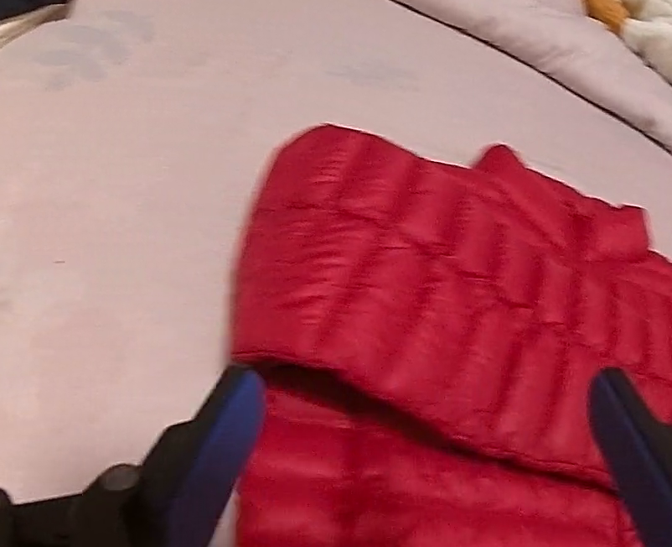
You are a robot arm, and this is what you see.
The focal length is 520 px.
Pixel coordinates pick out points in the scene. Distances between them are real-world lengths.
Operator: How much is the distance from the point at [89, 200] to the point at [389, 296]?
Robot: About 20.3 cm
Operator: Please tell me whether the point at [616, 227] or the point at [434, 104] is farther from the camera.
Robot: The point at [434, 104]
Operator: In this image, which is closer: the point at [89, 200] or the point at [183, 389]?
Robot: The point at [183, 389]
Operator: what is distance of the point at [389, 296] to the camera
Robot: About 24.2 cm
